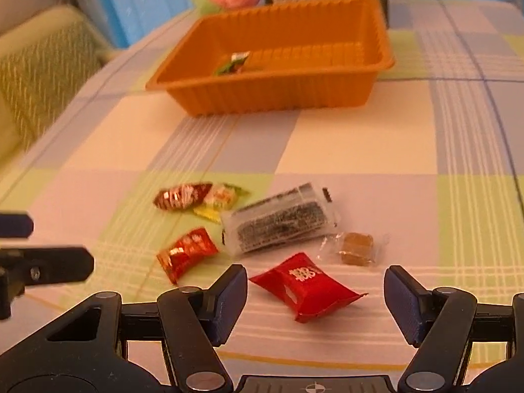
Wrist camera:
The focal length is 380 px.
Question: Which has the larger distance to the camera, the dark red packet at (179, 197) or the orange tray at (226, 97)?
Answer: orange tray

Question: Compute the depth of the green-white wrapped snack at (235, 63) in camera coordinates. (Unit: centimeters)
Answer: 46.9

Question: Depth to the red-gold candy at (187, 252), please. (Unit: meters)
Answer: 0.263

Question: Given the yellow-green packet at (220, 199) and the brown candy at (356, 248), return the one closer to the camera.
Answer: brown candy

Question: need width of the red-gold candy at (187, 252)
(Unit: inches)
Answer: 0.9

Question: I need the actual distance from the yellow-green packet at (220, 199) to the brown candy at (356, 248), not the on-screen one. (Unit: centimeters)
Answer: 12.4

